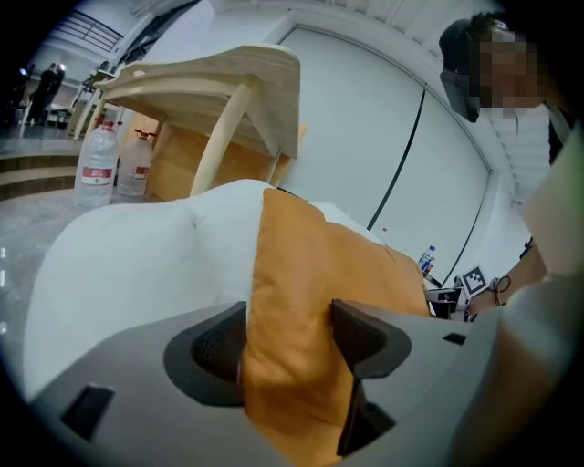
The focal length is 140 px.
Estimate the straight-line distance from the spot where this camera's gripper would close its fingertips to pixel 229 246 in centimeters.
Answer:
9.4

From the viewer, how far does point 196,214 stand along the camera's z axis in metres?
0.147

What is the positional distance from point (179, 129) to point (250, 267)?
1470 mm

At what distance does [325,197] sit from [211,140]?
105.7 cm

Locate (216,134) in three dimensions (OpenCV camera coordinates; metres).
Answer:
(-0.173, -0.232, 0.256)

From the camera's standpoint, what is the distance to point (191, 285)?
102mm

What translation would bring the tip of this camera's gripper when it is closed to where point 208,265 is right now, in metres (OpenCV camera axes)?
(-0.093, -0.020, 0.017)

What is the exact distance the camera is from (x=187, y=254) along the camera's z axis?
11.2 centimetres

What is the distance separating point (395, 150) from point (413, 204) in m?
0.574

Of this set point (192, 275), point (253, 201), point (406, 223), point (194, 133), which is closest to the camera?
point (192, 275)

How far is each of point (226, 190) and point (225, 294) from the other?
14.9 centimetres

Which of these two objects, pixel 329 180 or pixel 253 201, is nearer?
pixel 253 201

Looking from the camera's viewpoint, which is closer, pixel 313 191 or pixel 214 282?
pixel 214 282

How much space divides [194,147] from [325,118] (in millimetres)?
1143

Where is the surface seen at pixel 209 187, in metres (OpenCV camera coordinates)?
(-0.204, -0.116, 0.304)

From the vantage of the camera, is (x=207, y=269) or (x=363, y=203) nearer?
(x=207, y=269)

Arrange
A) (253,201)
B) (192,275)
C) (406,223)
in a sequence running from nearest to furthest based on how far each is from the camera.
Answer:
(192,275), (253,201), (406,223)

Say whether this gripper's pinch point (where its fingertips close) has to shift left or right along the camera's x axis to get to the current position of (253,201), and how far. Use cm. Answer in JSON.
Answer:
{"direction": "left", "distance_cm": 6.3}

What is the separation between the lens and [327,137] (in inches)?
41.50

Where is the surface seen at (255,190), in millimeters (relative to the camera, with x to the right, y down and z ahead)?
(-59, -71, 214)

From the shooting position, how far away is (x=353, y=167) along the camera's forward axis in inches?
43.39

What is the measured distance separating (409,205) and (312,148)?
1.117 meters

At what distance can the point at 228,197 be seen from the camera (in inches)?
7.17

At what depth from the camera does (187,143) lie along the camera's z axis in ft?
2.780

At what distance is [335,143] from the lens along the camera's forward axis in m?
1.063

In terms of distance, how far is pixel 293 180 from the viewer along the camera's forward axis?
3.847 ft
